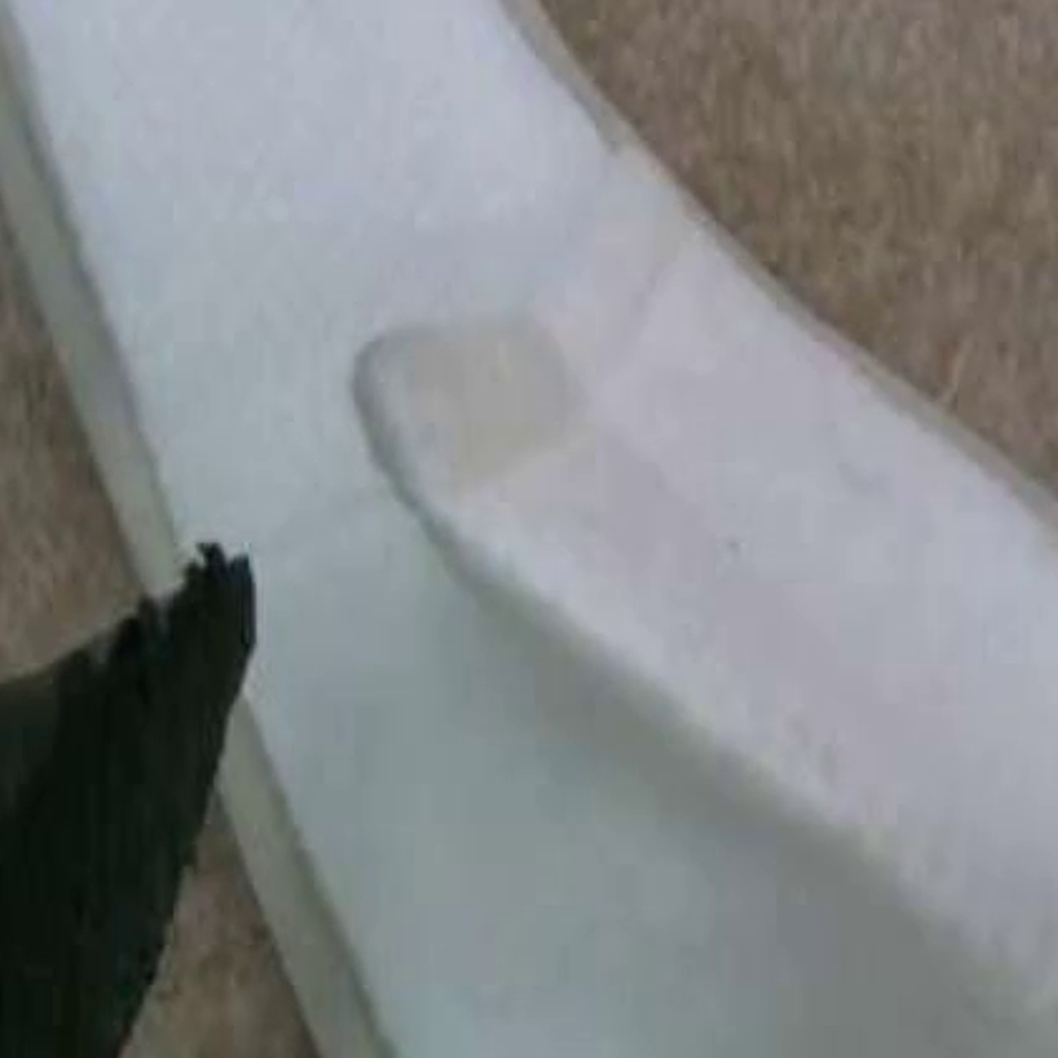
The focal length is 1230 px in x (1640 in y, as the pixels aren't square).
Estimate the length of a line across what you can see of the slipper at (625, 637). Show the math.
Physical size ≈ 10.9 cm
Opposite edges: (240, 837), (985, 451)
Apparent size = sqrt((985 - 240)^2 + (837 - 451)^2) = 839 px
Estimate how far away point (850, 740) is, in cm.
14.1
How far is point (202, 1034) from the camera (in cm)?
14.7
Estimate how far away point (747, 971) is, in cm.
13.6
